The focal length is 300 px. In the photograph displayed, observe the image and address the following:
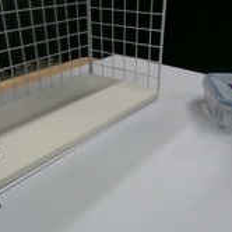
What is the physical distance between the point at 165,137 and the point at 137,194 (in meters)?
0.127

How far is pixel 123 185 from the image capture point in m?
0.322

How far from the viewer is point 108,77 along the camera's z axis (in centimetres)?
59.6

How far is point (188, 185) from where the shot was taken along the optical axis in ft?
1.058

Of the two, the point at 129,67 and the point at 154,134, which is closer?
the point at 154,134

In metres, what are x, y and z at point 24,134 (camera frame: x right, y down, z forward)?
(-0.118, 0.024, 0.389)

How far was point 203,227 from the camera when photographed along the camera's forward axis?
269 mm

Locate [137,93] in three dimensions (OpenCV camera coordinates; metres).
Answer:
(0.037, -0.039, 0.523)

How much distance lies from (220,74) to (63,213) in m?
0.347

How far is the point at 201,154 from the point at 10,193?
0.229 m

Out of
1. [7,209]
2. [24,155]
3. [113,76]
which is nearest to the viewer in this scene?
[7,209]

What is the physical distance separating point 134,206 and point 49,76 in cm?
37.8

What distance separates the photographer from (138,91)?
0.532m

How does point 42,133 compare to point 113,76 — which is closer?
point 42,133

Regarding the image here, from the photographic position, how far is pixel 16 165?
1.077 feet

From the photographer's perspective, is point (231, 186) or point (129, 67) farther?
point (129, 67)

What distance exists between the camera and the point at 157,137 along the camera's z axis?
0.414 m

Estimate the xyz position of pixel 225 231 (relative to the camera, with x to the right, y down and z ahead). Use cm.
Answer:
(9.8, 10.3, 26.5)

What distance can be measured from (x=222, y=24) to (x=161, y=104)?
41.8cm

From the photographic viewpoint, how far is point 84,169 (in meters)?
0.346

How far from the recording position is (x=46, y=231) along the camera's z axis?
0.860 ft

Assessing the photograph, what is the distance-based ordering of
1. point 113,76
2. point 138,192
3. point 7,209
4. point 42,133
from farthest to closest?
point 113,76, point 42,133, point 138,192, point 7,209

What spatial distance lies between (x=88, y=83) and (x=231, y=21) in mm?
457
